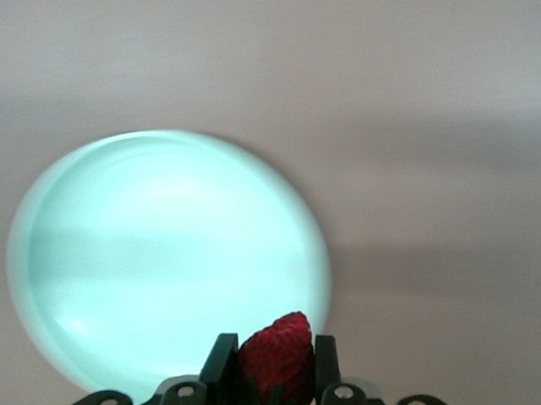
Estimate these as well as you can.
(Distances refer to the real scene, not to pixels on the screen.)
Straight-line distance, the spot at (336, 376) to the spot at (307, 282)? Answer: ~14.8 cm
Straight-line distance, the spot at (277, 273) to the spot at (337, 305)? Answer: ~5.1 cm
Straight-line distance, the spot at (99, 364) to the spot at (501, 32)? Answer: ~34.5 cm
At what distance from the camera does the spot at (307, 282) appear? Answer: ~27.6 cm
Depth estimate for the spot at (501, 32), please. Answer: ~25.0 cm
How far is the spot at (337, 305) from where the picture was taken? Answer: ~29.6 cm
